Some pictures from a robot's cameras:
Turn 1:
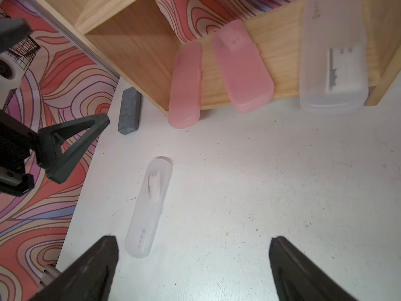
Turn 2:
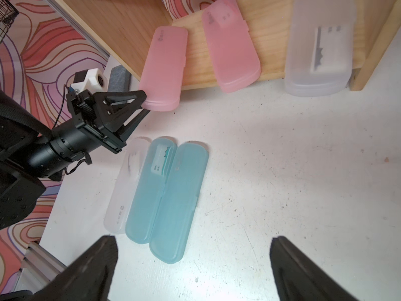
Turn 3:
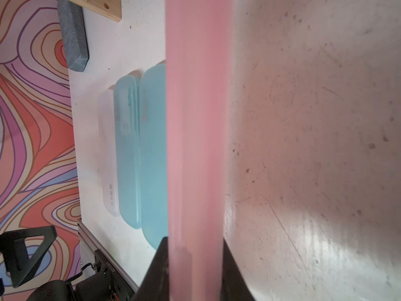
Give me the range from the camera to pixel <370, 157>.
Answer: Measured from the camera, pixel <370, 157> is 3.8 inches away.
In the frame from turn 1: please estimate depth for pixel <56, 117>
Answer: The picture puts pixel <56, 117> at a depth of 22.6 inches.
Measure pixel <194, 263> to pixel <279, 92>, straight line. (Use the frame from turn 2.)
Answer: Measured in 3D, the distance from pixel <194, 263> to pixel <279, 92> is 13.4 inches.
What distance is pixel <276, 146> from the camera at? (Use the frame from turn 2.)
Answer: Seen from the camera, pixel <276, 146> lies at a depth of 12.0 inches.
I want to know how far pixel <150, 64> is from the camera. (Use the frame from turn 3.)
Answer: Looking through the camera, pixel <150, 64> is about 9.1 inches away.
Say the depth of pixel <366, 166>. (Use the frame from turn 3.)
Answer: Along the camera's viewing axis, pixel <366, 166> is 3.9 inches out.
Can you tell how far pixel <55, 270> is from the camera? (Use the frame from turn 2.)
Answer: Pixel <55, 270> appears at a camera distance of 17.4 inches.
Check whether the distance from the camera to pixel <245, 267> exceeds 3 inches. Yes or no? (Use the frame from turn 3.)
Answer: Yes.
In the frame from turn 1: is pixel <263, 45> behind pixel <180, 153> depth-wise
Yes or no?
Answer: No.
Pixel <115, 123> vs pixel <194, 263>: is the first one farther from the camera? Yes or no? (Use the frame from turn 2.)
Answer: No.
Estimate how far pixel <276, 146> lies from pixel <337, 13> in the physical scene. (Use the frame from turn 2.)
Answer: Straight-line distance, pixel <337, 13> to pixel <276, 146>: 7.6 inches.
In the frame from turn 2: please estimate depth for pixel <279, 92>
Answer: The camera's distance to pixel <279, 92> comes out to 13.2 inches.
